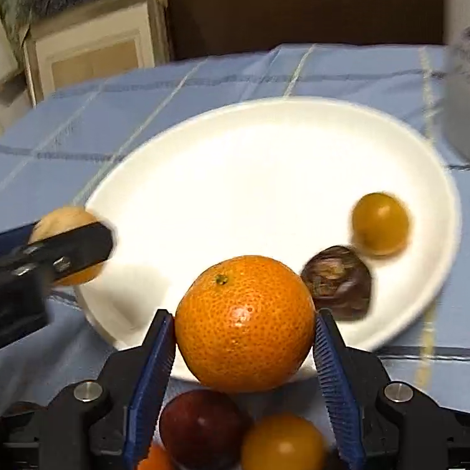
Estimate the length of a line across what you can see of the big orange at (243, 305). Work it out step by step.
Physical size: about 4.3 cm
Edge pixels: (240, 256), (249, 391)
Apparent size = sqrt((249 - 240)^2 + (391 - 256)^2) = 135 px
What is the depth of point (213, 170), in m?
0.321
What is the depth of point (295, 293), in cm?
11.7
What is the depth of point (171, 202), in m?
0.303
